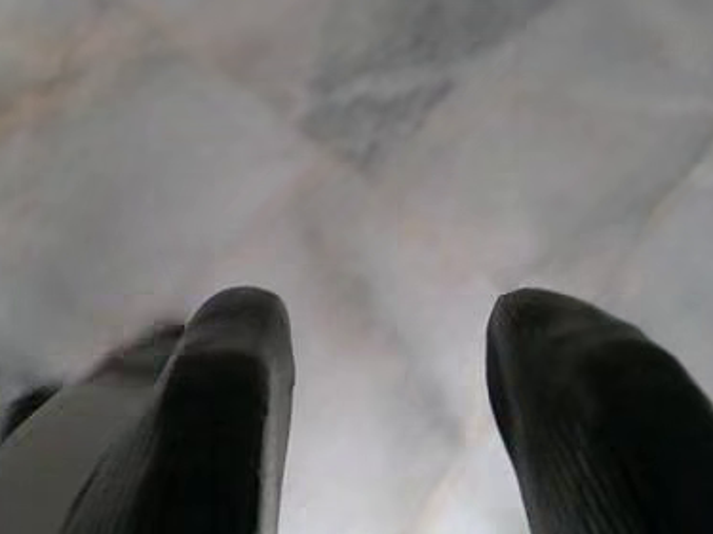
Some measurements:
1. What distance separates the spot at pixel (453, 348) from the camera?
675 mm.
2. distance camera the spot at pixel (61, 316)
640 mm.
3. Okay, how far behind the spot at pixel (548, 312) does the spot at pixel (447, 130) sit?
597 mm.
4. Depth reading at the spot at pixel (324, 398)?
662 mm.
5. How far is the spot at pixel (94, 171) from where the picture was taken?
649 mm.
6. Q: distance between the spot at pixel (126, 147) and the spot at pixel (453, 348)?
335 mm.
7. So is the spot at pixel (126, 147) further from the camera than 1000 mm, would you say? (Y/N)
N.
